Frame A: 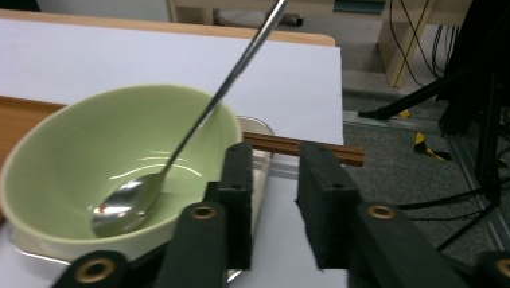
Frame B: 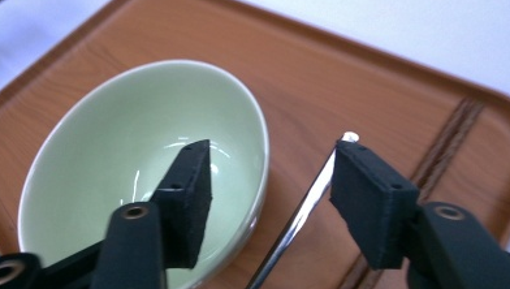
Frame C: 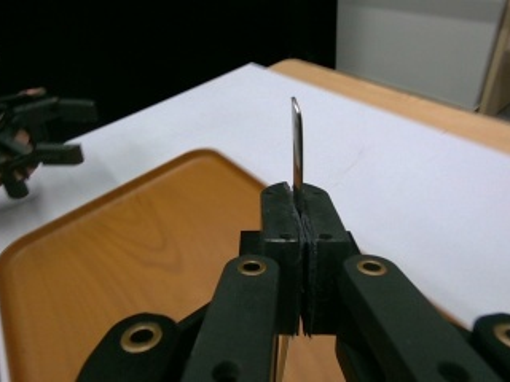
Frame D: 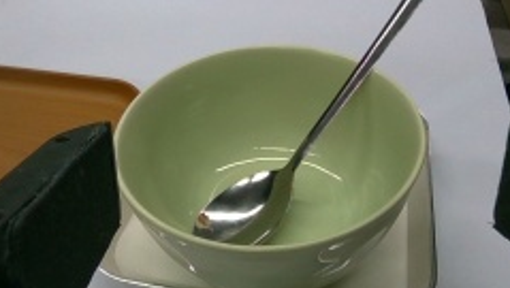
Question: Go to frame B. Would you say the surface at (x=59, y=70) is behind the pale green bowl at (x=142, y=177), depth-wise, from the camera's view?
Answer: yep

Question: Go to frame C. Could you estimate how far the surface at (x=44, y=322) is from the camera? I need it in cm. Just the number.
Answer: 29.8

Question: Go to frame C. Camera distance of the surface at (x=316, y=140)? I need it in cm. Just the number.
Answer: 44.2

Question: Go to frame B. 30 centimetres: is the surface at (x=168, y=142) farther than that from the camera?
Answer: nope

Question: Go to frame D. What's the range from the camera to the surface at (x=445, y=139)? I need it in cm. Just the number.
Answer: 26.9

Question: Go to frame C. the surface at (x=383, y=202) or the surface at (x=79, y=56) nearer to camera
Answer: surface at (x=383, y=202)

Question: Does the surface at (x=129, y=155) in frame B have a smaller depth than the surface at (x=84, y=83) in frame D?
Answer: yep

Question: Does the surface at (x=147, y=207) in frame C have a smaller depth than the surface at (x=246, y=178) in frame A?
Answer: nope

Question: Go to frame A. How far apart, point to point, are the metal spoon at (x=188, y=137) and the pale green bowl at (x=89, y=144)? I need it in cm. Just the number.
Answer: 6.8

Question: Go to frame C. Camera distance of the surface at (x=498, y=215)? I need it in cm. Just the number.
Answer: 30.5

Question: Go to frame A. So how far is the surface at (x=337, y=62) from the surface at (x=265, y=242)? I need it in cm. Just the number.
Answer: 26.5

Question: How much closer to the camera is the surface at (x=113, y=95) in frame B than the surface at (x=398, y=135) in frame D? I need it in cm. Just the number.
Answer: 3.7

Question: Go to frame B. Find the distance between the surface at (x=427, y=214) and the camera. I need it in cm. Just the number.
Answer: 6.7

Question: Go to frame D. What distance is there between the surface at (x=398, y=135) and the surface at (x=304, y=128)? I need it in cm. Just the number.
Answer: 5.5

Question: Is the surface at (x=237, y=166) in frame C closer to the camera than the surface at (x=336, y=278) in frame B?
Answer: nope

